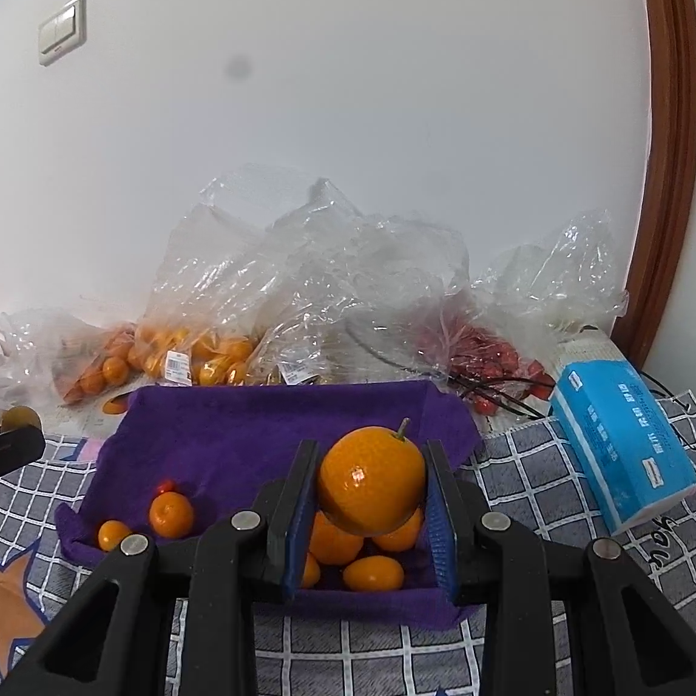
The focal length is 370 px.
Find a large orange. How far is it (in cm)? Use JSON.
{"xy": [371, 475], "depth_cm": 9.1}
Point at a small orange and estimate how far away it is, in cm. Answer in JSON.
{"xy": [169, 516], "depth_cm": 25.5}
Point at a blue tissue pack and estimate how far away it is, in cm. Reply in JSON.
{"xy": [638, 467], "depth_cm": 22.7}
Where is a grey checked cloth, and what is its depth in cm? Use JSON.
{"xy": [324, 675], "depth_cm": 18.5}
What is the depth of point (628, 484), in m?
0.225
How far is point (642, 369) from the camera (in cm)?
49.7
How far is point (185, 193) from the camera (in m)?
0.391
